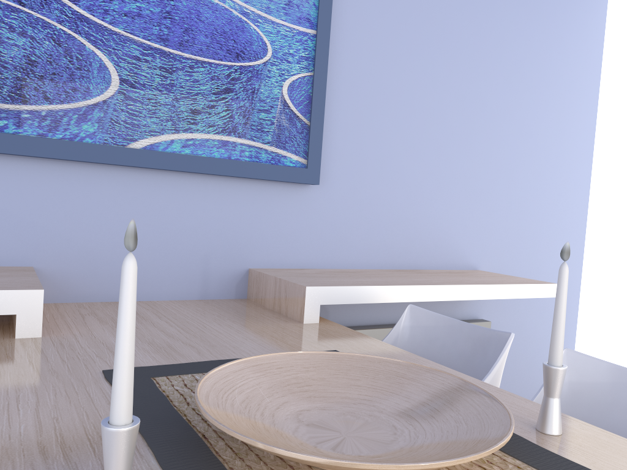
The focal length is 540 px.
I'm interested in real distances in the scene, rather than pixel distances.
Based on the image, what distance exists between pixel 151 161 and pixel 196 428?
1190 mm

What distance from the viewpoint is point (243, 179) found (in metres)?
2.12

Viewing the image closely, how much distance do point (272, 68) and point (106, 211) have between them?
0.81 metres

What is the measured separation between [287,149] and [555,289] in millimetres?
1341

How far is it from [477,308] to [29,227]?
212 centimetres

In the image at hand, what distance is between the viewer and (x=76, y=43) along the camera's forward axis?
1721 mm

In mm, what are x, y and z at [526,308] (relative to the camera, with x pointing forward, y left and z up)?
(3035, -1193, -412)

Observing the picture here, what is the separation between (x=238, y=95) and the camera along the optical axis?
6.59 ft

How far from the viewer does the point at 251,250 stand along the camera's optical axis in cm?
216

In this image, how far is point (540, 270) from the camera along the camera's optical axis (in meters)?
3.07

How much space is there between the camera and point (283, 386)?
997 millimetres

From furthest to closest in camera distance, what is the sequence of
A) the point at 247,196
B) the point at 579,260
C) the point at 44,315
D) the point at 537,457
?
the point at 579,260
the point at 247,196
the point at 44,315
the point at 537,457

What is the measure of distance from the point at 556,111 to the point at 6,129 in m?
2.71

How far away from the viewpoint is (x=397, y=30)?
244 centimetres

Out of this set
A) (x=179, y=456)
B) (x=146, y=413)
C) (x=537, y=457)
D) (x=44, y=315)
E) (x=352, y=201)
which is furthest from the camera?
(x=352, y=201)

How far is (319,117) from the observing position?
7.18 feet

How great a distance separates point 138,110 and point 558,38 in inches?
93.0

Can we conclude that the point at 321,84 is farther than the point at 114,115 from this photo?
Yes

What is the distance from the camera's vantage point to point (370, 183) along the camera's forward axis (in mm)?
2427

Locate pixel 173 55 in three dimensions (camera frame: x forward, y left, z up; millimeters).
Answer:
(1877, 484, 621)

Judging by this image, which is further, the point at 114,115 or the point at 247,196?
the point at 247,196

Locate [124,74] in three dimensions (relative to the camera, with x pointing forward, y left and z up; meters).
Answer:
(1.80, 0.63, 0.53)

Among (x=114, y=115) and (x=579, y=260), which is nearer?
(x=114, y=115)
